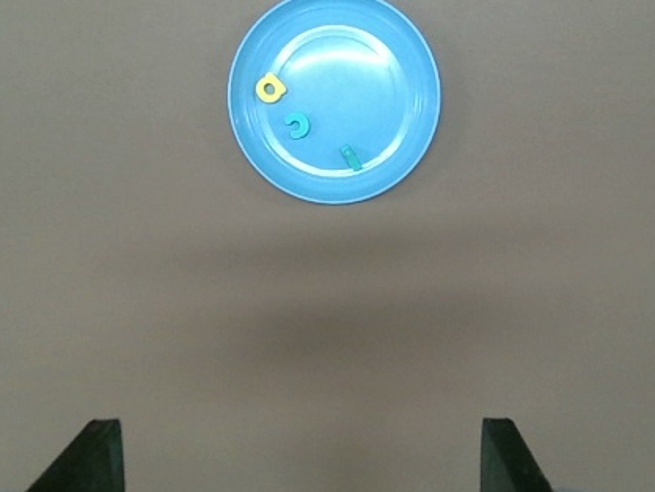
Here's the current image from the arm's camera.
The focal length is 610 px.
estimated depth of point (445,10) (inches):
22
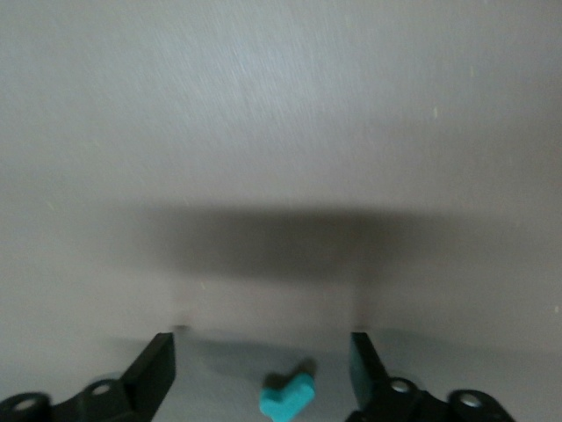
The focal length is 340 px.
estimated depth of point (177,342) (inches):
6
